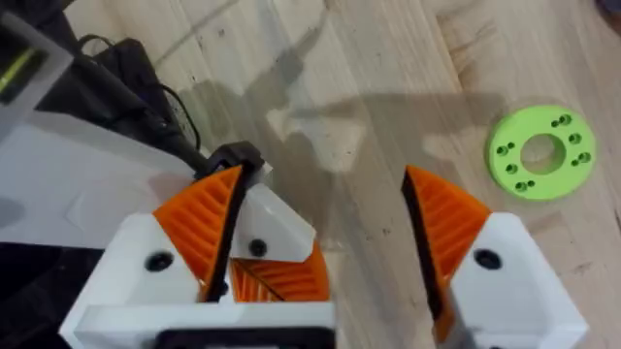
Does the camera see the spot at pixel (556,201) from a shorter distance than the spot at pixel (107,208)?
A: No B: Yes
A
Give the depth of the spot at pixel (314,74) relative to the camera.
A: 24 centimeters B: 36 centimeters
B
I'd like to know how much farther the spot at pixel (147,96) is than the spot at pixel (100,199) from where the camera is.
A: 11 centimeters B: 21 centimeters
B
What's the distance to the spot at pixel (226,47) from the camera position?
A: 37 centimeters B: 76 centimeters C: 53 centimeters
A
